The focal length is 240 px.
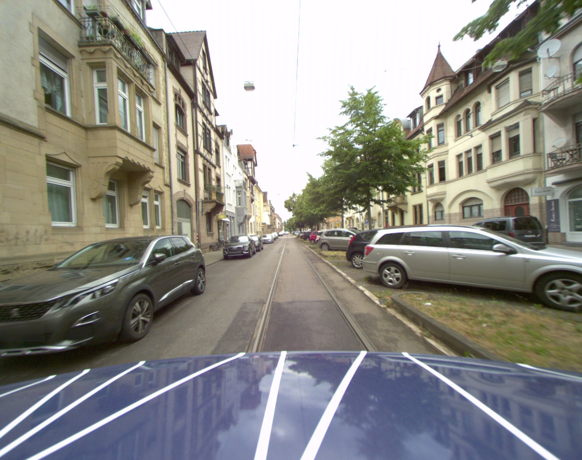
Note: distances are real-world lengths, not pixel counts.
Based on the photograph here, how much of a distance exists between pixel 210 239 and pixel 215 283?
12.5m

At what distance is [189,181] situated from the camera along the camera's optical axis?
16.5 m

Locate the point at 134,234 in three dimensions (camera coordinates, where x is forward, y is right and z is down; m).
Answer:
(10.32, -7.03, 0.19)

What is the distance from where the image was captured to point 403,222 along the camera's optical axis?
106 ft

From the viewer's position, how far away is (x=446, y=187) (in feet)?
74.2

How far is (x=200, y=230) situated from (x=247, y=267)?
8062mm

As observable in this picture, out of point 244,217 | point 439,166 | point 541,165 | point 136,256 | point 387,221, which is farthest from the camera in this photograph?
point 387,221

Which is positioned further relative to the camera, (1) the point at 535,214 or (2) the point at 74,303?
(1) the point at 535,214

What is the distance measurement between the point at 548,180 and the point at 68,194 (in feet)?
75.1

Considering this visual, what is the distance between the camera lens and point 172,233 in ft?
44.8

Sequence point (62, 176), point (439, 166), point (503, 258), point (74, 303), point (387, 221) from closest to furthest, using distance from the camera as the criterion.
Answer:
point (74, 303)
point (503, 258)
point (62, 176)
point (439, 166)
point (387, 221)

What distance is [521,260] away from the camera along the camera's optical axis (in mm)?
4236

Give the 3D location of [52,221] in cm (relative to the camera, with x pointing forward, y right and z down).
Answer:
(730, -762, -27)

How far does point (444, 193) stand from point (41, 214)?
88.6 feet

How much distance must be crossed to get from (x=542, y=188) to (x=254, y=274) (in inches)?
650

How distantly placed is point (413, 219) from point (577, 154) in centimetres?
1758

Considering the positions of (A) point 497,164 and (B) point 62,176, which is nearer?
(B) point 62,176

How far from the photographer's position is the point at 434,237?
5.23 meters

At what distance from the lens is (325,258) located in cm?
1264

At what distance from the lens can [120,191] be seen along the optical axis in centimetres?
969

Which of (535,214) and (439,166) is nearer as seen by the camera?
(535,214)

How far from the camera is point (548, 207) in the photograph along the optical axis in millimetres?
13932

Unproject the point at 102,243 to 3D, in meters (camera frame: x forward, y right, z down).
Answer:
(8.51, -7.01, 0.50)
